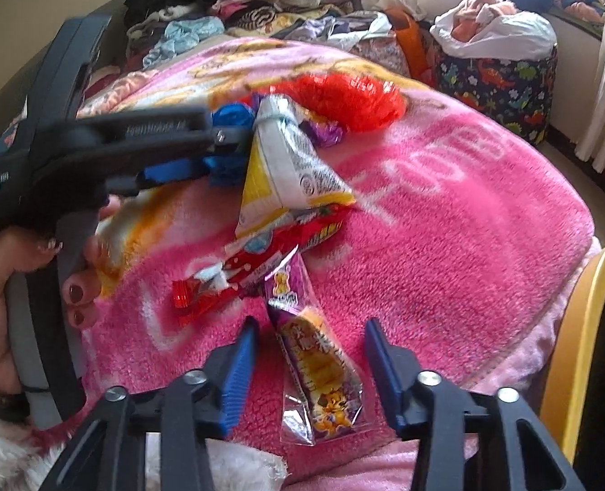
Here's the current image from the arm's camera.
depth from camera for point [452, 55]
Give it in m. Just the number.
0.697
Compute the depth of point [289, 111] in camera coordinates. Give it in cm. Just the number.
17.0
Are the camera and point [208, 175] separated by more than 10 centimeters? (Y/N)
Y
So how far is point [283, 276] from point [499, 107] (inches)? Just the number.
41.9
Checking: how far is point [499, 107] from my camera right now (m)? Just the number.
0.717
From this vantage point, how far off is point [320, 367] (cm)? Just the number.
10.4
